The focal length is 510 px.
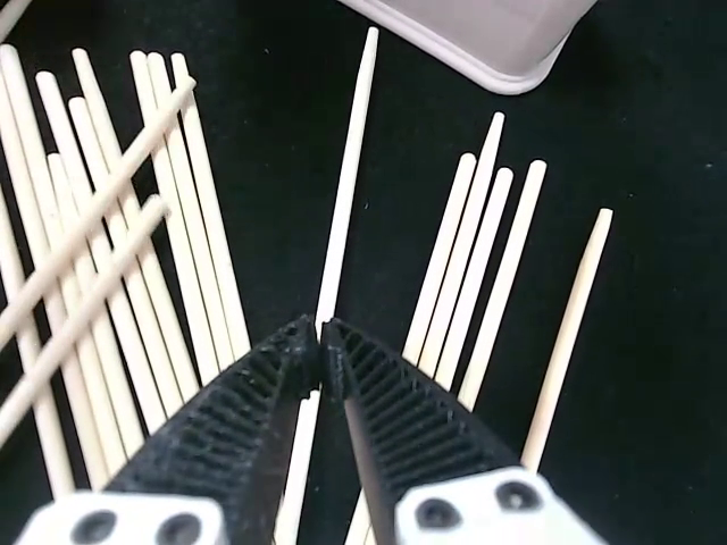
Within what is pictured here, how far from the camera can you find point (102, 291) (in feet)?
0.541

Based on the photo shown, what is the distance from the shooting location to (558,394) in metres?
0.175

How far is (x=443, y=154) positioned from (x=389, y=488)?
0.433ft

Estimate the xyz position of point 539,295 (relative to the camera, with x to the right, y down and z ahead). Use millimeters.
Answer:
(64, 11, 181)

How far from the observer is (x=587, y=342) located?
18.0 centimetres

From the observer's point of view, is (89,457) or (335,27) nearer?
(89,457)

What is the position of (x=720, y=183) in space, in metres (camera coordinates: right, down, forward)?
(0.138, -0.031, 0.197)

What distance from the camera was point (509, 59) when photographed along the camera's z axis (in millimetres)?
182

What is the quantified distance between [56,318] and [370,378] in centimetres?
11.0

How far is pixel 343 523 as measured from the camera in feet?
0.529

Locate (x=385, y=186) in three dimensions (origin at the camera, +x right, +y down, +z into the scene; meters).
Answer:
(0.010, -0.028, 0.183)

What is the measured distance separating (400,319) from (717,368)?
11.4 cm

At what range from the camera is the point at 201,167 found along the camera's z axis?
0.176 m

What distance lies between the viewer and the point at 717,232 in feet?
0.632

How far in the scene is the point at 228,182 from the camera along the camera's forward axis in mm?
178

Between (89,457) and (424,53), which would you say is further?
(424,53)

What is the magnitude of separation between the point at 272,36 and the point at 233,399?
0.466ft

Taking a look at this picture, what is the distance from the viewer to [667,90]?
202 millimetres

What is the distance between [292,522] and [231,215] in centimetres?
10.1

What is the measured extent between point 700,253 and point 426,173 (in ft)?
0.345
